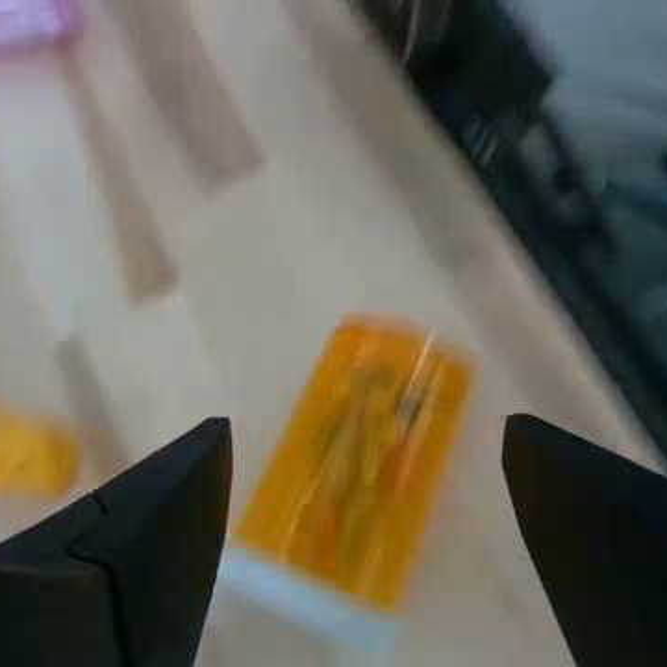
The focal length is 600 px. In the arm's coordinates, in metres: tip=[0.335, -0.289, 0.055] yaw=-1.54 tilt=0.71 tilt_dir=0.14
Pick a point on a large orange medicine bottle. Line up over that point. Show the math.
Large orange medicine bottle: pixel (352, 462)
Where the gripper would land: (370, 482)
Error right in the image: about -0.005 m
Error up in the image: about 0.005 m
Image right, in the arm's axes = (cos(yaw), sin(yaw)) = (cos(-1.54), sin(-1.54)) = (0.031, -1.000)
Image up, in the arm's axes = (-sin(yaw), cos(yaw)) = (1.000, 0.031)
Move = error right * image right + error up * image up = -0.005 * (0.031, -1.000) + 0.005 * (1.000, 0.031) = (0.005, 0.005) m
Target = tip + move = (0.335, -0.289) + (0.005, 0.005) = (0.340, -0.284) m
Length of the move = sqrt(0.005^2 + 0.005^2) = 0.007 m
Already lined up (within 0.02 m)? 0.007 < 0.02, so yes
